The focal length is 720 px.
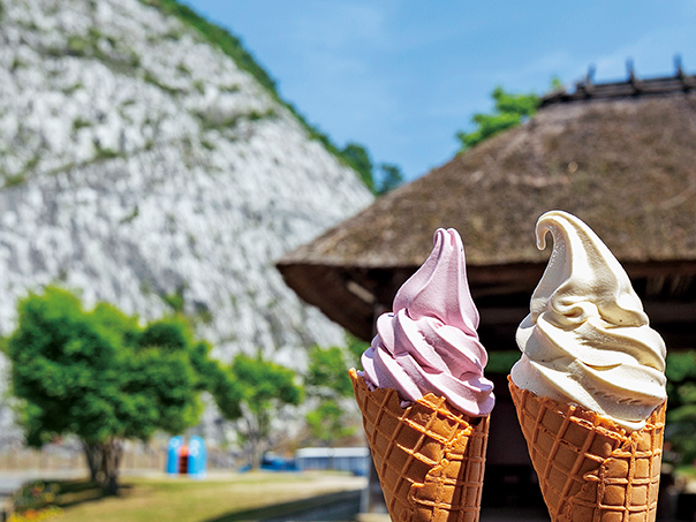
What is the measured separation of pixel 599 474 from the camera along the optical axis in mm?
2259

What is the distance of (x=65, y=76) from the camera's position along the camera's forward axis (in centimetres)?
6104

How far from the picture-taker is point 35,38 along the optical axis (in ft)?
205

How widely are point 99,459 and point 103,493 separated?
11.6 ft

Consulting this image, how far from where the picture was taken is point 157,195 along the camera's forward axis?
58.8 meters

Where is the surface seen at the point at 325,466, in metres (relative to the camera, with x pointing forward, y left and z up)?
(40.09, 1.25, -11.46)

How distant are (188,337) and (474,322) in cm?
2288

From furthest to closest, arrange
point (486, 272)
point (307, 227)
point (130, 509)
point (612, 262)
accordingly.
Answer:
point (307, 227)
point (130, 509)
point (486, 272)
point (612, 262)

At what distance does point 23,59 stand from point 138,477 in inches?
1717

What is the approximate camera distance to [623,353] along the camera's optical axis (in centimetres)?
240

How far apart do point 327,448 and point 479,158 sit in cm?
3351

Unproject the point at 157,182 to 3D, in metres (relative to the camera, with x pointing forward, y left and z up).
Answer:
(59.41, 15.61, 6.41)

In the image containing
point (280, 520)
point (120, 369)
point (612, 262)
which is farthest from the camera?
point (120, 369)

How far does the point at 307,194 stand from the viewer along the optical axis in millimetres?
66681

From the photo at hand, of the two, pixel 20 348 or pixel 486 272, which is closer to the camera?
pixel 486 272

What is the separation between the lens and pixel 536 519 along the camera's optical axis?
11.4 meters

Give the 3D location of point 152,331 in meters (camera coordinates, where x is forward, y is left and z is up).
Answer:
(23.98, 6.48, -2.34)

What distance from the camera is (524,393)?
8.16 feet

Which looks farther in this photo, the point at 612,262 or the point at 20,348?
the point at 20,348

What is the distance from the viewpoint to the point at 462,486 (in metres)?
2.46

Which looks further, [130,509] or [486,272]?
[130,509]

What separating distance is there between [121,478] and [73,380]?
993 centimetres

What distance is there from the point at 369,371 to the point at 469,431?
43cm
